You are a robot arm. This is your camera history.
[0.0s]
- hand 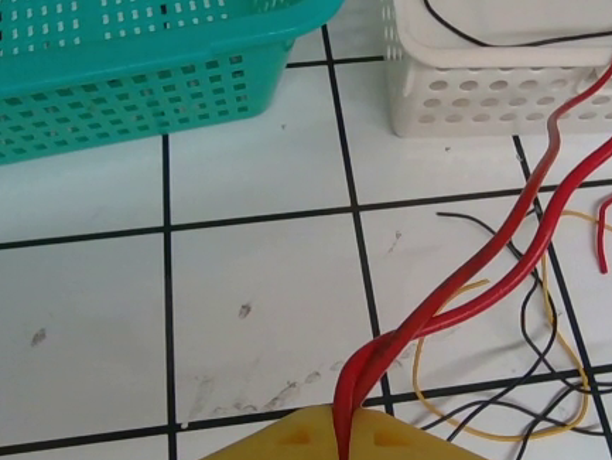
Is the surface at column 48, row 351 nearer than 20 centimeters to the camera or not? nope
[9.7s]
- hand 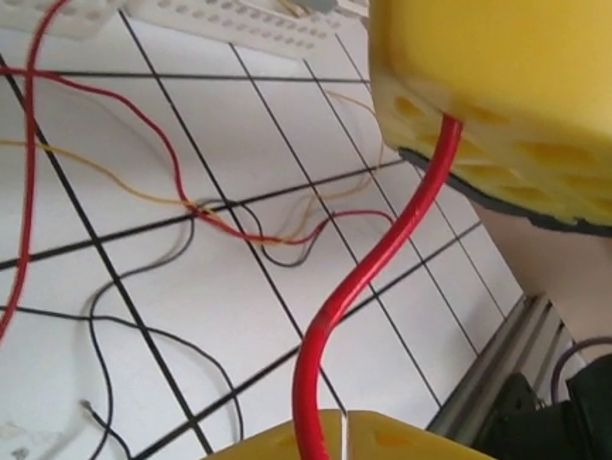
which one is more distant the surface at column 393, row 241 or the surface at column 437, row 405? the surface at column 437, row 405
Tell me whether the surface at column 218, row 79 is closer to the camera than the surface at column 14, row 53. nope
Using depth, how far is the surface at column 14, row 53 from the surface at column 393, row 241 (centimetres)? ~29.6 centimeters
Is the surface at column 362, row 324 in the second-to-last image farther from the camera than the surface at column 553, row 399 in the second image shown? nope
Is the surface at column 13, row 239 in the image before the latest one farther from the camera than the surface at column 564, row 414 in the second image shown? nope
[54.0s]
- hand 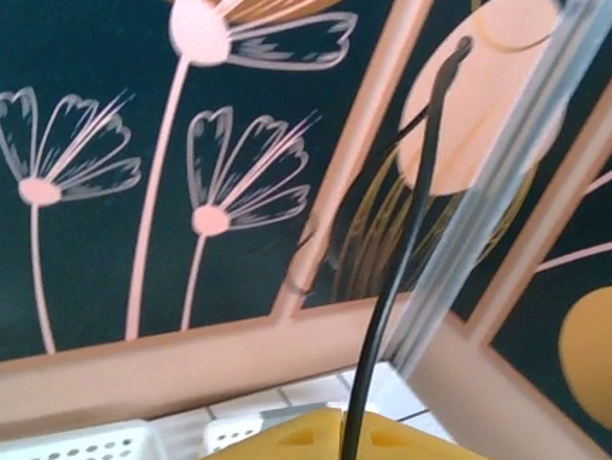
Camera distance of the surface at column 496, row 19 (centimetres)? ~56.3 centimeters
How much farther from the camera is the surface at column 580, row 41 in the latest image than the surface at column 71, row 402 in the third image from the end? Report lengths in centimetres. 36.1 centimeters
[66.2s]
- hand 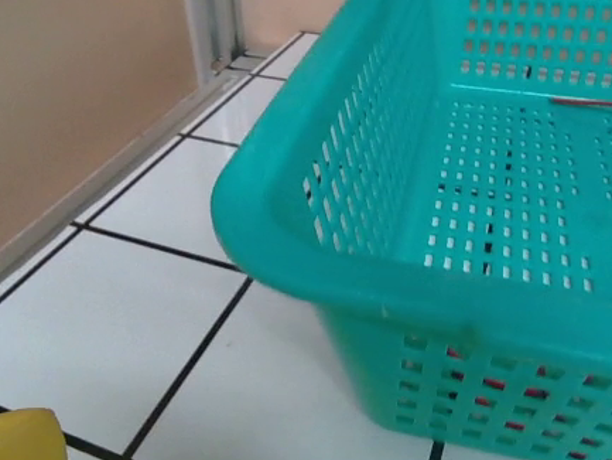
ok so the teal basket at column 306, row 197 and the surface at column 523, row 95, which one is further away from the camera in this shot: the surface at column 523, row 95
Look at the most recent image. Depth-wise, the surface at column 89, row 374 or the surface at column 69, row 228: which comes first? the surface at column 89, row 374
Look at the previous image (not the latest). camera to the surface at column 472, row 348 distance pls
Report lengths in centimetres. ~77.4 centimeters
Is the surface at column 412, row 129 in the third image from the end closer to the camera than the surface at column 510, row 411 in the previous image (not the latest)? yep
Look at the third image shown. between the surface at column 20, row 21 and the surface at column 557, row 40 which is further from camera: the surface at column 557, row 40
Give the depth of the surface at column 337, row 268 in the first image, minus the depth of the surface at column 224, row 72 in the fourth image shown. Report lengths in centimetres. -20.3 centimeters
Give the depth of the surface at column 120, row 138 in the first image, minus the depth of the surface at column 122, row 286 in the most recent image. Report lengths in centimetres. 4.5 centimeters
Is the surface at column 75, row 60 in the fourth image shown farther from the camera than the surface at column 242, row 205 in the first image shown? yep
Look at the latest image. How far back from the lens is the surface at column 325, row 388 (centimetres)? ~21.1 centimeters
